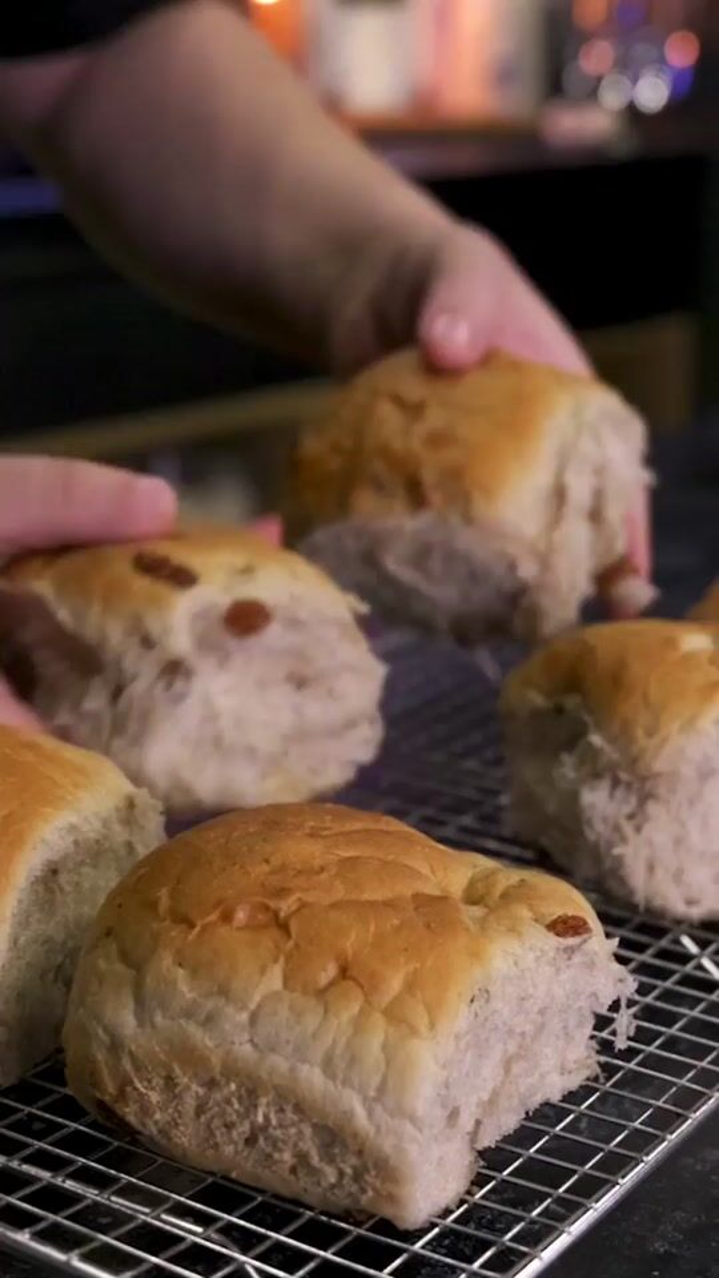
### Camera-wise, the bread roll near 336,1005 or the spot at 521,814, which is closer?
The bread roll near 336,1005, I think.

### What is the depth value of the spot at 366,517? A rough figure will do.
It's 72 centimetres away.

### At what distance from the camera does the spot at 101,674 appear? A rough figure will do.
I'd estimate 66 centimetres.

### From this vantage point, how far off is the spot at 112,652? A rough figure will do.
The camera is 65 centimetres from the spot at 112,652.

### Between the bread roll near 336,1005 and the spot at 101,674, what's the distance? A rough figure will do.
Somewhere around 15 centimetres.

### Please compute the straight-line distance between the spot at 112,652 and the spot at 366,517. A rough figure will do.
approx 10 centimetres

